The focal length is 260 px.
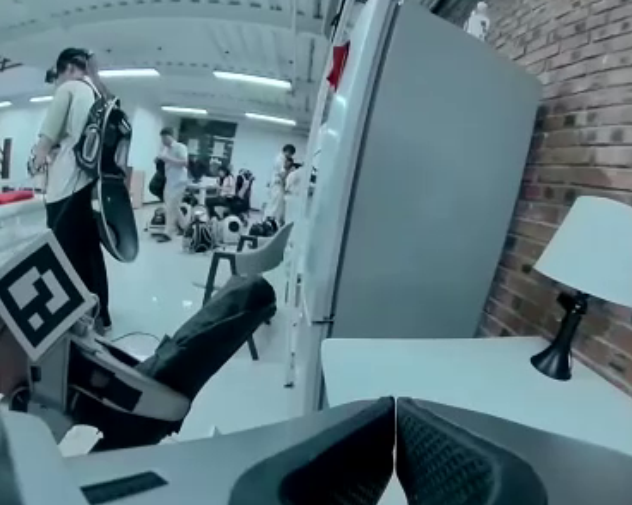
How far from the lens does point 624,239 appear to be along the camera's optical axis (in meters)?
0.228

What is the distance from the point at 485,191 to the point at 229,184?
4.380 metres

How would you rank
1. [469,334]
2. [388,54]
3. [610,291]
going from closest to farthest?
[610,291] → [388,54] → [469,334]

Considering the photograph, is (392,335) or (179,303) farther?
(179,303)

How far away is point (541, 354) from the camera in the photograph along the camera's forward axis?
372 millimetres

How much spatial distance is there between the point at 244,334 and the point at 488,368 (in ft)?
1.374

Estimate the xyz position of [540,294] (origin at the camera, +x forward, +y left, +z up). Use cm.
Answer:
(52.7, -60.4, -11.0)

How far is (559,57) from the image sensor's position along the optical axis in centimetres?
48.2

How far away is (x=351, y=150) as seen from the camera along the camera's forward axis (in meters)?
0.549

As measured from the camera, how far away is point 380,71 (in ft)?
1.655

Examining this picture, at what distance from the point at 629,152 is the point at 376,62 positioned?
2.031 ft

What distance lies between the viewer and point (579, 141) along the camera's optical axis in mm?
433

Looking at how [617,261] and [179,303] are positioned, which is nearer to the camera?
[617,261]

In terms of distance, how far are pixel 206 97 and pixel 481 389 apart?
5.109 meters

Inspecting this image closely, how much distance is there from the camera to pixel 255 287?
0.924 ft

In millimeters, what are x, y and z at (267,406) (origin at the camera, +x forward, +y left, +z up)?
(1128, 260, -699)

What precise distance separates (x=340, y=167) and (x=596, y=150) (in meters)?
0.651

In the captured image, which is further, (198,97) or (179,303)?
(198,97)

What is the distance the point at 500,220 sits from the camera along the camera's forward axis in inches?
24.00

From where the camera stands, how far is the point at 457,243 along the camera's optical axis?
0.615 meters

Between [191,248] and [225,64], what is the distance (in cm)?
275.0

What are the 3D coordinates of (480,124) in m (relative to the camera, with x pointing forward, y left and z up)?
(0.538, -0.392, 0.341)

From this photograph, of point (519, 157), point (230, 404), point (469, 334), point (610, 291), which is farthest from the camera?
point (230, 404)
